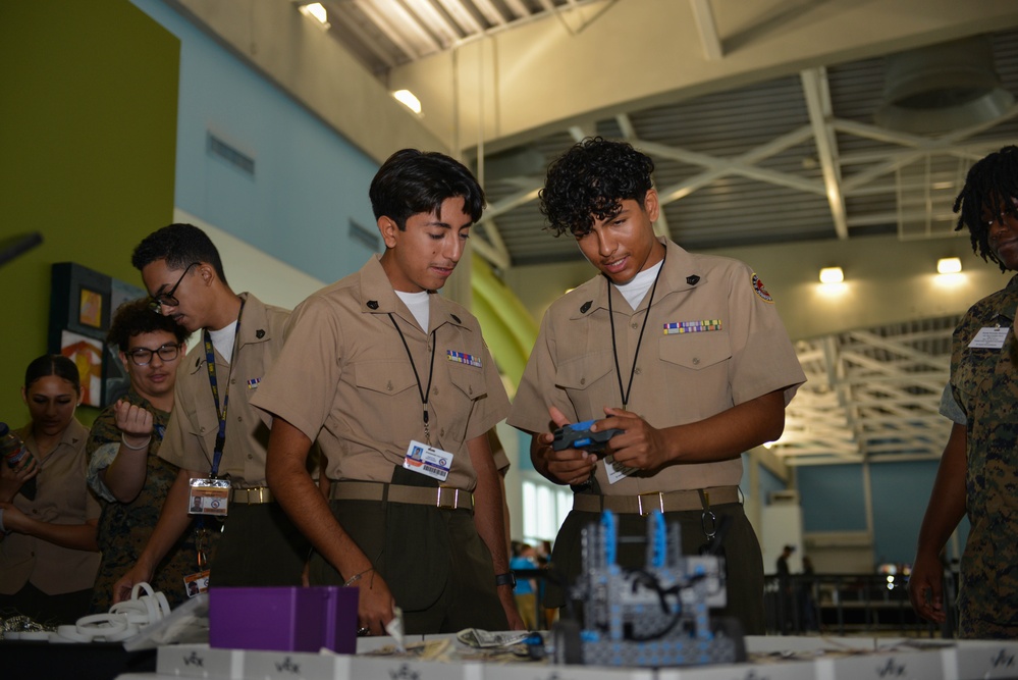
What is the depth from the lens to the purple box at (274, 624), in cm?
154.4
